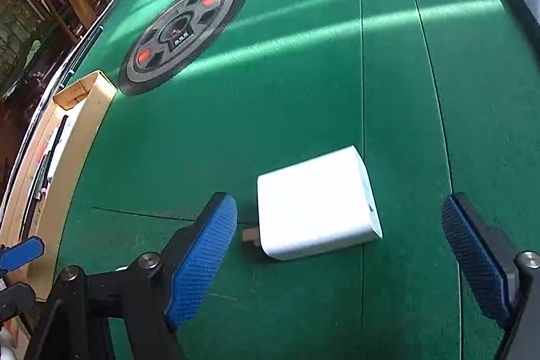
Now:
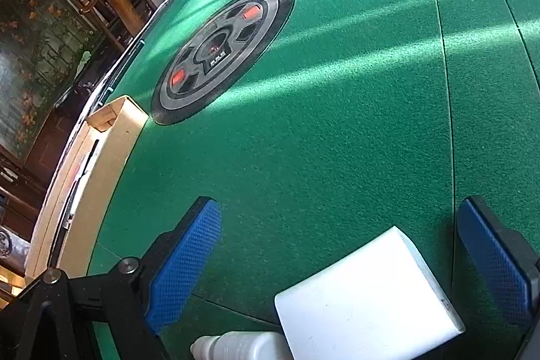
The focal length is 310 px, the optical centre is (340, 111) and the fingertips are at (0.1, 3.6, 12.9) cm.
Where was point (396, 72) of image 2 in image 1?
[326, 45]
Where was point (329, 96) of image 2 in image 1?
[275, 64]
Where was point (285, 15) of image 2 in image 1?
[240, 3]
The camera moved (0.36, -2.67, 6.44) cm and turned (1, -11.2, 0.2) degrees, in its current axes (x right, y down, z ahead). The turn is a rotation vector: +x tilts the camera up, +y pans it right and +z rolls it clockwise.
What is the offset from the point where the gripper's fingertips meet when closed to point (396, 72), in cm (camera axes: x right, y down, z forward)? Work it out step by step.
Same point in image 1: (326, 45)
Lens distortion: too large to triangulate
Depth by eye ≈ 18.3 cm
Right of the camera = (x - centre x) × depth / focal length = (396 - 340) × 18.3 / 310 = 3.3 cm
Down from the camera = (y - centre y) × depth / focal length = (72 - 111) × 18.3 / 310 = -2.3 cm
From the fingertips = (right, down, depth) - fingertips = (3.3, -2.3, 18.3) - (0.1, 3.6, 12.9) = (3.2, -5.9, 5.4) cm
If I closed now, would that point be between the fingertips? no
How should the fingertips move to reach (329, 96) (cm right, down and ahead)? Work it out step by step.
Same point in image 1: (275, 64)
Lens distortion: too large to triangulate
Depth by eye ≈ 19.8 cm
Right of the camera = (x - centre x) × depth / focal length = (329 - 340) × 19.8 / 310 = -0.7 cm
Down from the camera = (y - centre y) × depth / focal length = (96 - 111) × 19.8 / 310 = -1.0 cm
From the fingertips = (right, down, depth) - fingertips = (-0.7, -1.0, 19.8) - (0.1, 3.6, 12.9) = (-0.8, -4.6, 6.9) cm
If I closed now, would that point be between the fingertips? no
